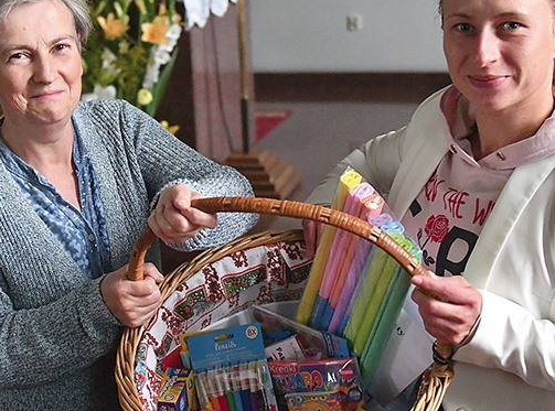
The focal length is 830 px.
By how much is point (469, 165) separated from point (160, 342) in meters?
0.55

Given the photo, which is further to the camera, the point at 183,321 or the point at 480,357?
the point at 183,321

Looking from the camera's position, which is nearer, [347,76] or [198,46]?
[198,46]

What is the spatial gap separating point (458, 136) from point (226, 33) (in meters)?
2.58

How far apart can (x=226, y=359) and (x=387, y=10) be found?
5.02 meters

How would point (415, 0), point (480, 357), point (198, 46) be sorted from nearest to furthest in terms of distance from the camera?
point (480, 357), point (198, 46), point (415, 0)

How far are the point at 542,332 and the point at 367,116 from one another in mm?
4376

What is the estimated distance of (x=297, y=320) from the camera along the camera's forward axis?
1.38 m

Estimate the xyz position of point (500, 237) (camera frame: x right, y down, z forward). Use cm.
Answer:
(31, 4, 115)

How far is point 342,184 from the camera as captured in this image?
122 centimetres

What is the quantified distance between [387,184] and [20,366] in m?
0.72

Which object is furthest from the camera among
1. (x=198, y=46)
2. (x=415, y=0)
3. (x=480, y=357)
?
(x=415, y=0)

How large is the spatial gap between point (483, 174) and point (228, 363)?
49 centimetres

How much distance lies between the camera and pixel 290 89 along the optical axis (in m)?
6.19

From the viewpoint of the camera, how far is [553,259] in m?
1.12

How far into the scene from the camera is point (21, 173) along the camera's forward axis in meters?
1.29

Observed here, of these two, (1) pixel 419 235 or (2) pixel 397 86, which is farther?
(2) pixel 397 86

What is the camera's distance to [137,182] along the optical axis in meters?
1.39

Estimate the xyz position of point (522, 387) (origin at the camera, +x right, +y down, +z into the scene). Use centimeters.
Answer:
(35, 26, 118)

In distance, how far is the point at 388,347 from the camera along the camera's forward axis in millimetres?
1253

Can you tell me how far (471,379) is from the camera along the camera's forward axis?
3.90 feet

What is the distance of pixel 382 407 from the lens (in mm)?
1300

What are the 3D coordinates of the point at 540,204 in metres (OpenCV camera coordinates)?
(0.36, 0.00, 1.14)
